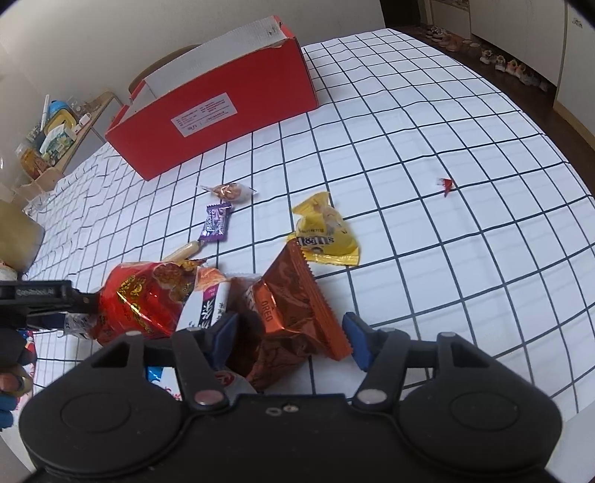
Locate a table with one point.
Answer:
(427, 111)

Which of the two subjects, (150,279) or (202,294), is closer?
(202,294)

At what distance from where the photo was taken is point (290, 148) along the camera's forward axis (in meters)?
0.30

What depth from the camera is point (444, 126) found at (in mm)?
244

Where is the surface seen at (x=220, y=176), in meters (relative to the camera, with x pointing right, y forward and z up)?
(-0.085, 0.314, 0.092)

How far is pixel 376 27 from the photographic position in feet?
2.94

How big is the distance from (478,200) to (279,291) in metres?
0.18

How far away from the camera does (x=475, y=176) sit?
20.5 cm

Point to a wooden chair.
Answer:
(163, 62)

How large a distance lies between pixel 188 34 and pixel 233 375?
1258mm

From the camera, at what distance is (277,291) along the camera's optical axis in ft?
0.50

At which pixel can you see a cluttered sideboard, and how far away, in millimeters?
(74, 123), 824 millimeters

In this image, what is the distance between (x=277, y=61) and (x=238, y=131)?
11.1 cm

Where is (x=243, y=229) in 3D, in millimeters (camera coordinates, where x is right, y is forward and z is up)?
(-45, 259, 23)

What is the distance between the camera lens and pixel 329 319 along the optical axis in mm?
145

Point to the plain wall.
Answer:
(93, 33)

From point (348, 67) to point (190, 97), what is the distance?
0.828 ft

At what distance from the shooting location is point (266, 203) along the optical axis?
265mm

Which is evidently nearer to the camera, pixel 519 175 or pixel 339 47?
pixel 519 175

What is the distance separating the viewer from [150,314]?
6.94 inches

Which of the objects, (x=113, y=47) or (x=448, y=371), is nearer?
(x=448, y=371)
